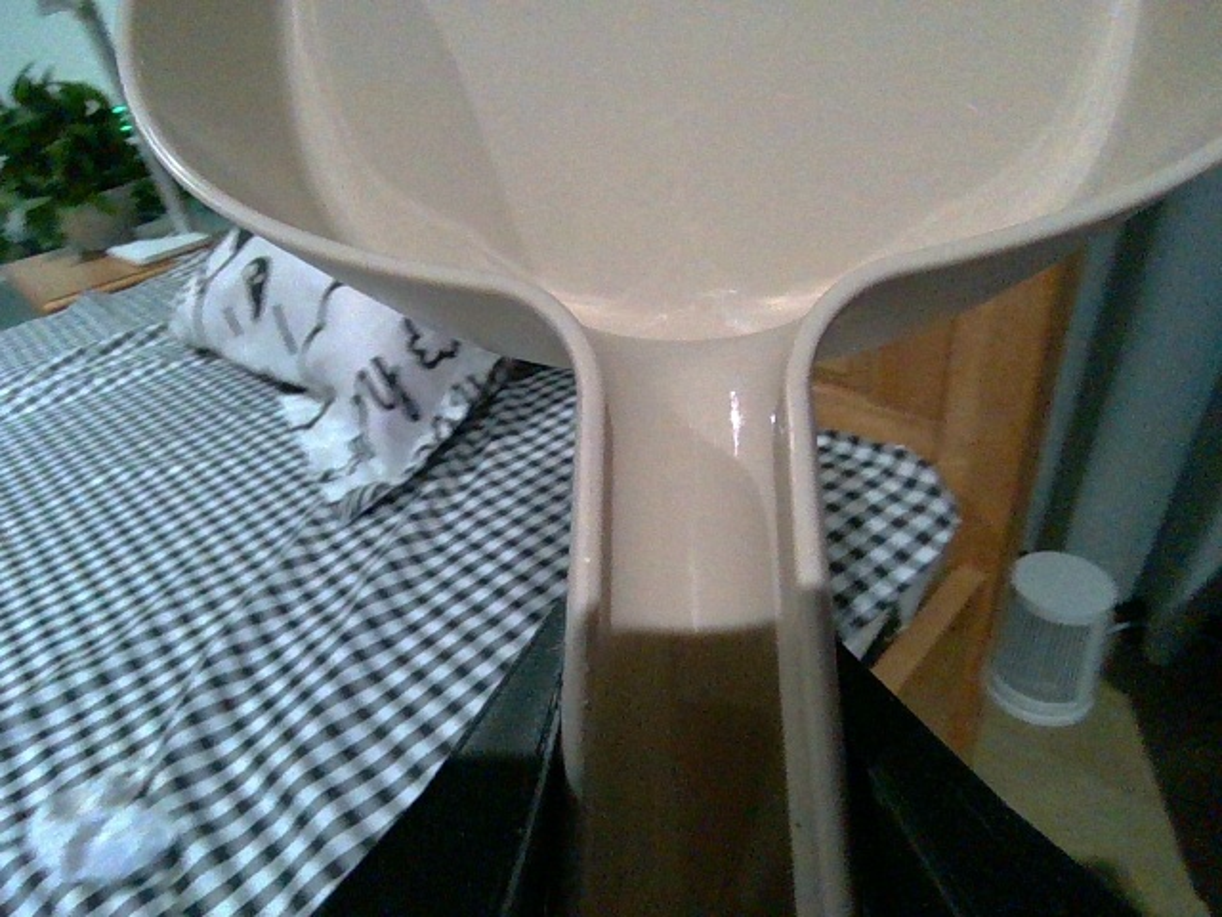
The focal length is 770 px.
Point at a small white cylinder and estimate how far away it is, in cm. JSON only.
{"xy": [1056, 631], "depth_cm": 119.2}
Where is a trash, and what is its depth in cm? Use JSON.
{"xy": [86, 837], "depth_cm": 40.6}
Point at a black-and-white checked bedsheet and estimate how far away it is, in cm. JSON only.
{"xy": [249, 574], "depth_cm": 60.9}
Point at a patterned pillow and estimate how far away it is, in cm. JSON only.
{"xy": [316, 335], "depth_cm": 74.7}
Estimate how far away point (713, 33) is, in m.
0.169
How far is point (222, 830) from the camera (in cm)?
41.0
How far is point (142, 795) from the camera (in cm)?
42.8
